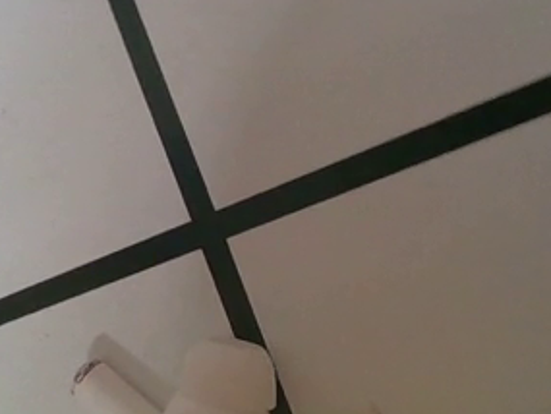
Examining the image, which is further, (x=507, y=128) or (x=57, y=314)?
(x=57, y=314)

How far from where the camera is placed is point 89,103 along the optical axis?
10.8 centimetres

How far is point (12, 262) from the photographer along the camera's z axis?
116mm

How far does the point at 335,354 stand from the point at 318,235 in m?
0.015

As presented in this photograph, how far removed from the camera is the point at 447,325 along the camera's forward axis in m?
0.094

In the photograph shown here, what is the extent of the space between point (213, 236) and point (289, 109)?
0.066ft

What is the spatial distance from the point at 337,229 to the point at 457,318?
0.69 inches

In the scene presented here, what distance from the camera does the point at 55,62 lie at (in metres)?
0.109

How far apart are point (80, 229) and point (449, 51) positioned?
57 mm

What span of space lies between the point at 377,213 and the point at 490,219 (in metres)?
0.013

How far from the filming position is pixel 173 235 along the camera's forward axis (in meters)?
0.105

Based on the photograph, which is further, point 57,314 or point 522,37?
point 57,314

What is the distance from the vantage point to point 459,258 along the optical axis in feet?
0.303

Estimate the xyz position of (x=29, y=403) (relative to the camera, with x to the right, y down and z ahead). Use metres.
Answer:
(-0.039, 0.031, 0.117)

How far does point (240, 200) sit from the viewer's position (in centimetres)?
10.1

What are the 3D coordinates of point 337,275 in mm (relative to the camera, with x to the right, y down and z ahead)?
(8, 9, 97)

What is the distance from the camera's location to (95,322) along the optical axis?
4.38 inches

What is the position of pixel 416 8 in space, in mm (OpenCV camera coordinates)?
(16, -23, 91)

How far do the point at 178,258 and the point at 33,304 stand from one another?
27mm

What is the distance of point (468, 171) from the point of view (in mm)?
91
